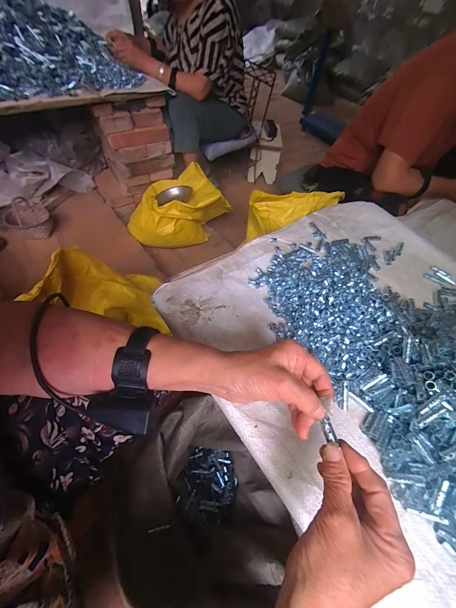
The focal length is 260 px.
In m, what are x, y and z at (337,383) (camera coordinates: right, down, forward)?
(0.164, 0.120, 0.391)

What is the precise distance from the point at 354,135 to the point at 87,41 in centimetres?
130.8

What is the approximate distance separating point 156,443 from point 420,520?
17.36 inches

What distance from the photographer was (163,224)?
110.0 cm

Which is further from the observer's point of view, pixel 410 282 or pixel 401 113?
pixel 401 113

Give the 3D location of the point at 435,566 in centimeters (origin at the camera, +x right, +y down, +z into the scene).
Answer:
(22.7, 28.8, 28.6)

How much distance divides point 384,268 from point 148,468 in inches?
25.39

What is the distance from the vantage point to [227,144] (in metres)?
1.426

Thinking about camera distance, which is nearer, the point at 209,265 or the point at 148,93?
the point at 209,265

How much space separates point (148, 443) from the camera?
0.547 m

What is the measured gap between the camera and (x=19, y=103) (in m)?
0.831

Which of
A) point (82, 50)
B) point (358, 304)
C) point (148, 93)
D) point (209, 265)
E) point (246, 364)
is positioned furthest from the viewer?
point (82, 50)

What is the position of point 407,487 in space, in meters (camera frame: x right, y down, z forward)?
(0.217, 0.222, 0.316)

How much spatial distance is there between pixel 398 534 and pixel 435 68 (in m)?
1.043

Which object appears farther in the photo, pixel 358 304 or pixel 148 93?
pixel 148 93

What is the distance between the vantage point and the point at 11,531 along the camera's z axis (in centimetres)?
24.5

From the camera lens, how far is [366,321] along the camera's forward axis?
42.8 cm

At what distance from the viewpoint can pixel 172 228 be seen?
112.0 cm

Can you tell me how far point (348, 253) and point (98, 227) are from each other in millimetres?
1102

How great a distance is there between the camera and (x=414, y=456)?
0.326 meters

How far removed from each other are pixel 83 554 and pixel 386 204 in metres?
1.220

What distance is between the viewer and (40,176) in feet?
3.759

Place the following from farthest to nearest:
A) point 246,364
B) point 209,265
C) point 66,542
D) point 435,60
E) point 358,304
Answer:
1. point 435,60
2. point 209,265
3. point 358,304
4. point 66,542
5. point 246,364
